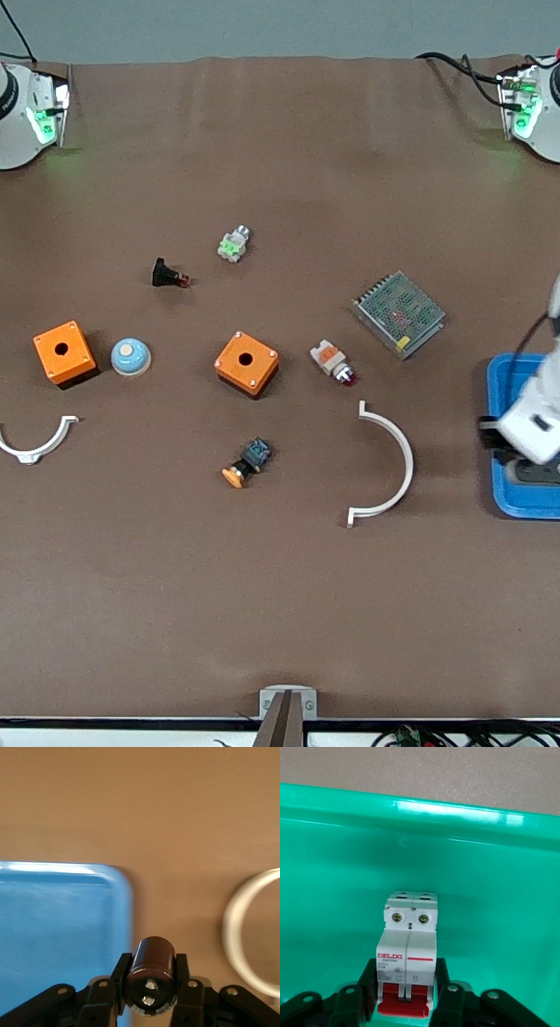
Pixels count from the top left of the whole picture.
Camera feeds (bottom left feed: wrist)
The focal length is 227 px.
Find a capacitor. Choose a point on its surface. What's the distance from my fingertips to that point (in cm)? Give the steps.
Where the fingertips would meet: at (153, 974), depth ≈ 16.4 cm
Capacitor: at (150, 971), depth ≈ 11.9 cm
Ahead = object depth - fingertip depth = 11.9 - 16.4 = -4.5 cm
Right of the fingertips ≈ 0.2 cm
Down from the fingertips ≈ -1.9 cm
Straight-line distance = √(ahead² + right² + down²) = √((-4.5)² + 0.2² + (-1.9)²) = 4.9 cm
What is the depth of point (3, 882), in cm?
27.1
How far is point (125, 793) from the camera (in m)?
0.27
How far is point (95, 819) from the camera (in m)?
0.27
